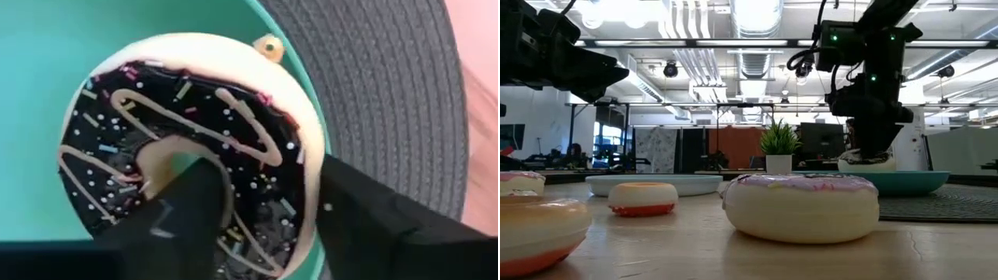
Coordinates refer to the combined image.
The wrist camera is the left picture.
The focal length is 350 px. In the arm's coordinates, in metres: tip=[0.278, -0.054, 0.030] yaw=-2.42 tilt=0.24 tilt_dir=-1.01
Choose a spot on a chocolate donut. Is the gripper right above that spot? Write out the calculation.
Chocolate donut: at (188, 160)
Where the gripper would land: (272, 169)
Error right in the image ~ -0.024 m
Error up in the image ~ 0.006 m
Image right, in the arm's axes = (cos(yaw), sin(yaw)) = (cos(-2.42), sin(-2.42)) = (-0.751, -0.661)
Image up, in the arm's axes = (-sin(yaw), cos(yaw)) = (0.661, -0.751)
Move = error right * image right + error up * image up = -0.024 * (-0.751, -0.661) + 0.006 * (0.661, -0.751) = (0.022, 0.011) m
Target = tip + move = (0.278, -0.054) + (0.022, 0.011) = (0.300, -0.043) m
Distance to move = sqrt(0.022**2 + 0.011**2) = 0.025 m
Lined up (within 0.02 m)? 0.025 >= 0.02, so no
